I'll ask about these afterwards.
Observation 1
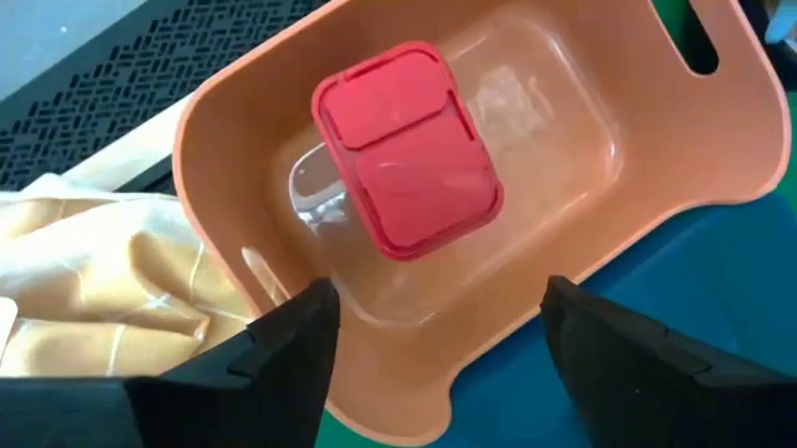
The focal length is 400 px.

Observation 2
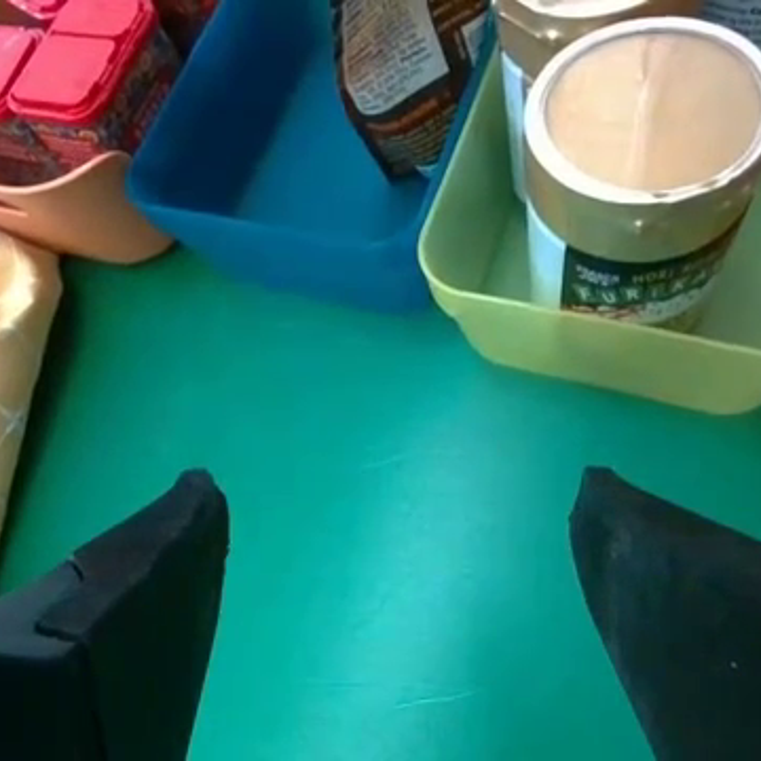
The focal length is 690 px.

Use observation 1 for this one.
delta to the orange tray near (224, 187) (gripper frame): left: 7.0 cm, up: 2.2 cm, forward: 3.5 cm
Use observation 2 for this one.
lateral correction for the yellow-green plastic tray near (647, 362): right
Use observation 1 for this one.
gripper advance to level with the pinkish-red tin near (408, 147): 2.9 cm
